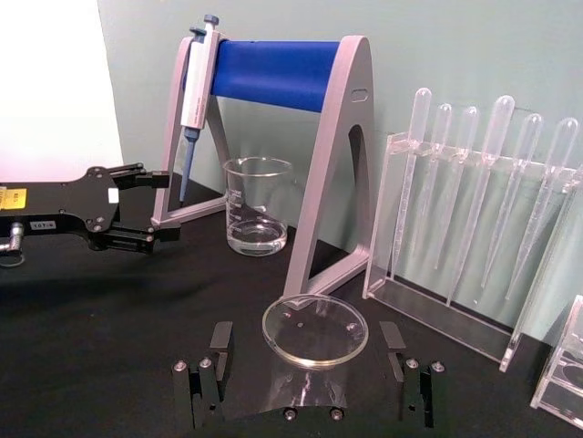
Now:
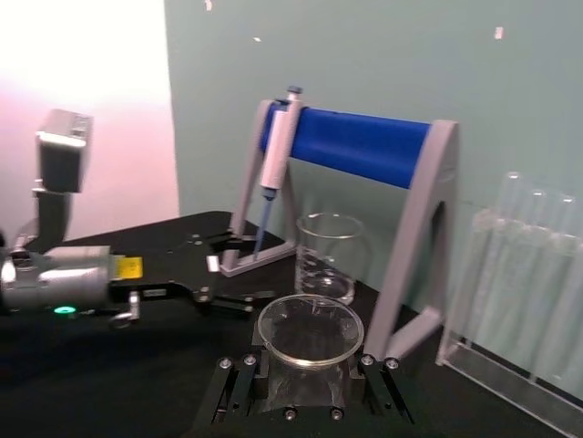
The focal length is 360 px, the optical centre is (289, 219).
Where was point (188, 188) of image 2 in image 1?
[130, 151]
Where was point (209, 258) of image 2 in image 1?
[110, 190]
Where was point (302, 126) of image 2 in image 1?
[222, 59]
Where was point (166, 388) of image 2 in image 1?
[71, 331]
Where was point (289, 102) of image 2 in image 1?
[205, 33]
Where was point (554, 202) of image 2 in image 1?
[460, 115]
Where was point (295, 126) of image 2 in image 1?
[213, 59]
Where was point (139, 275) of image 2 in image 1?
[22, 205]
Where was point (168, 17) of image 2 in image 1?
out of view
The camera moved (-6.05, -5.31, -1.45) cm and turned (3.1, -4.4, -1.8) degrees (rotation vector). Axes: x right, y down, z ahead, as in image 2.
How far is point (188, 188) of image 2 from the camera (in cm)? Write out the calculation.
Match in image 1: (130, 151)
Lens distortion: small
With the camera's turn undone = (130, 151) rotated by (-3.1, 4.4, 1.8) degrees = (165, 168)
Parallax in x = 165 - 188 = -23 px
Pixels from centre = 165 - 289 = -124 px
Depth = (focal length · move right - pixels from centre · move ahead) / parallax = (360 · (-6.05) - (-124) · (-1.45)) / (-23) = (-2178 - 179.8) / (-23) = -2357.8 / (-23) = 102.5 cm
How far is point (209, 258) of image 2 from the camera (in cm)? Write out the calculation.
Match in image 1: (110, 190)
Lens distortion: small
With the camera's turn undone = (110, 190) rotated by (-3.1, 4.4, 1.8) degrees = (144, 205)
Parallax in x = 144 - 209 = -65 px
Pixels from centre = 144 - 289 = -145 px
Depth = (focal length · move right - pixels from centre · move ahead) / parallax = (360 · (-6.05) - (-145) · (-1.45)) / (-65) = (-2178 - 210.25) / (-65) = -2388.25 / (-65) = 36.7 cm
